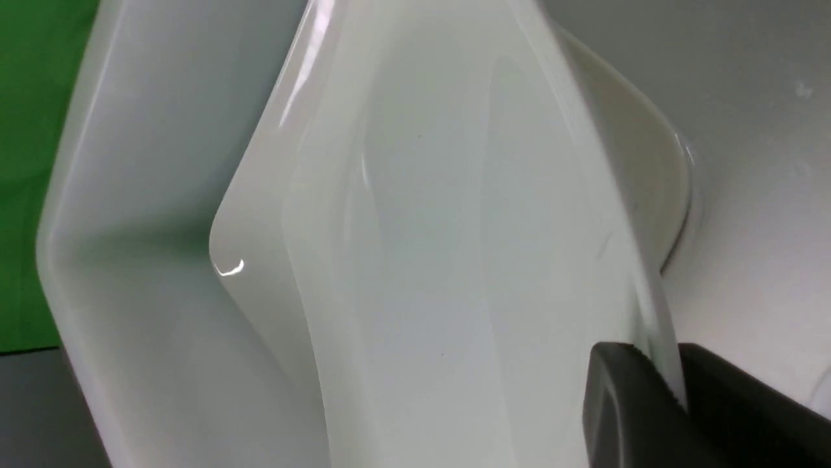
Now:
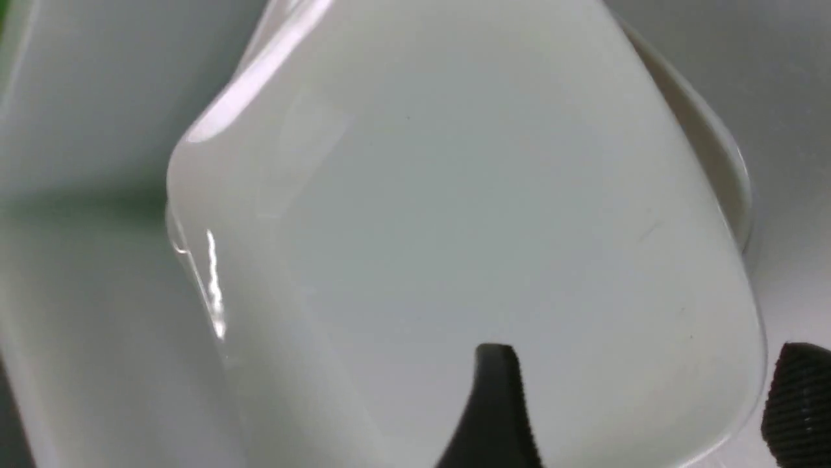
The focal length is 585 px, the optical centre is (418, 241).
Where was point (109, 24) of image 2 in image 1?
[163, 86]
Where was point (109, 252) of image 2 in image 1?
[172, 279]
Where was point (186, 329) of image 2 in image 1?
[242, 340]
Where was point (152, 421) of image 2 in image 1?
[222, 417]
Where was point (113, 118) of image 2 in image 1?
[168, 164]
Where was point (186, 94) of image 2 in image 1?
[227, 138]
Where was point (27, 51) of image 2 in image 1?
[99, 114]
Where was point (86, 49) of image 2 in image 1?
[146, 108]
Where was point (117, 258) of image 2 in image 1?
[178, 284]
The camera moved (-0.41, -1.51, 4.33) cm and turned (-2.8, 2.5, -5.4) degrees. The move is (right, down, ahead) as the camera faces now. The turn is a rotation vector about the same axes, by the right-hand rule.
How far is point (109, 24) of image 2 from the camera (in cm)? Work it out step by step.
Same point in image 1: (163, 86)
Lens distortion: small
With the camera's turn undone = (163, 86) rotated by (2.8, -2.5, 5.4) degrees = (146, 26)
Disparity in x = 146 − 109 = 37 px
Pixels from centre = 146 − 418 = -272 px
Depth = (focal length × move right − pixels from centre × move ahead) ÷ disparity = (585 × (-0.41) − (-272) × 4.33) ÷ 37 = (-239.85 − (-1177.76)) ÷ 37 = 937.91 ÷ 37 = 25.3 cm
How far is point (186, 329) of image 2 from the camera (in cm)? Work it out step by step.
Same point in image 1: (242, 340)
Lens distortion: small
With the camera's turn undone = (242, 340) rotated by (2.8, -2.5, 5.4) degrees = (208, 294)
Disparity in y = 294 − 329 = -35 px
Pixels from centre = 294 − 241 = 53 px
Depth = (focal length × move down − pixels from centre × move ahead) ÷ disparity = (585 × (-1.51) − 53 × 4.33) ÷ (-35) = (-883.35 − 229.49) ÷ (-35) = -1112.84 ÷ (-35) = 31.8 cm
